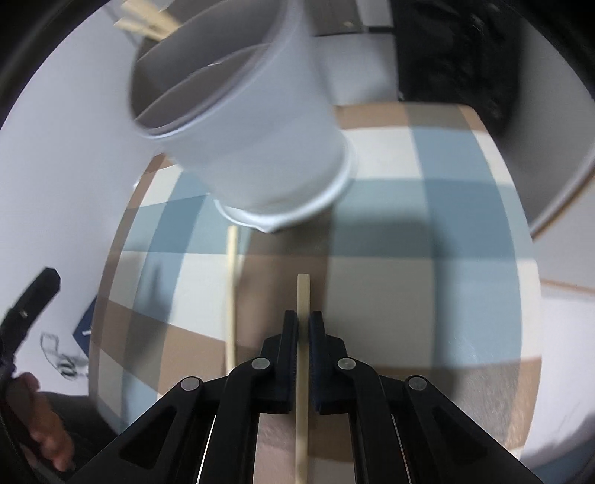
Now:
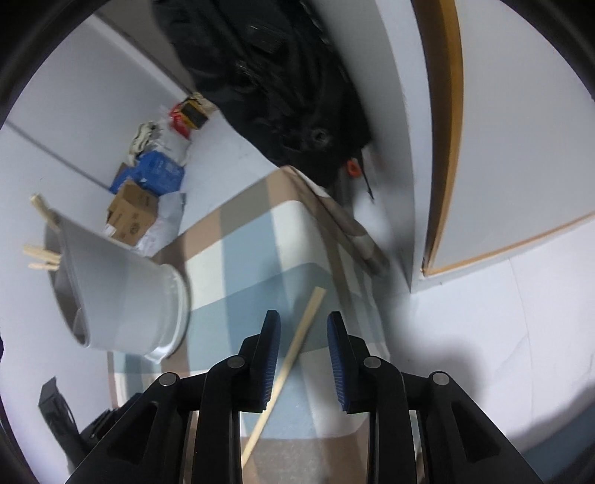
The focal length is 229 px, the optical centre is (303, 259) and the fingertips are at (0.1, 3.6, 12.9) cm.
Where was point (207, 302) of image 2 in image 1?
[389, 176]
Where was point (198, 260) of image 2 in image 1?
[369, 134]
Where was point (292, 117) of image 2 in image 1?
[481, 80]
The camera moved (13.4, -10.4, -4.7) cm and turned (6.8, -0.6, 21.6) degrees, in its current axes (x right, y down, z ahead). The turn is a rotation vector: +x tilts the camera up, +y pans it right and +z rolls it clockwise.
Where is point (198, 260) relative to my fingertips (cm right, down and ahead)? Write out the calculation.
Same point in image 1: (369, 134)
Lens distortion: too large to triangulate
Estimated depth ≈ 23.3 cm
Right of the camera ≈ -11.6 cm
Down from the camera ≈ 0.2 cm
Offset = (right, down, depth) − fingertips = (-11.6, 0.2, 23.3) − (0.1, 3.6, 12.9) = (-11.7, -3.4, 10.4) cm
Between the fingers? no
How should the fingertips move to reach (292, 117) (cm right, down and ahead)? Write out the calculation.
Same point in image 1: (481, 80)
Lens distortion: too large to triangulate
Estimated depth ≈ 21.7 cm
Right of the camera ≈ -1.2 cm
Down from the camera ≈ -15.6 cm
Offset = (right, down, depth) − fingertips = (-1.2, -15.6, 21.7) − (0.1, 3.6, 12.9) = (-1.3, -19.2, 8.8) cm
Between the fingers? no
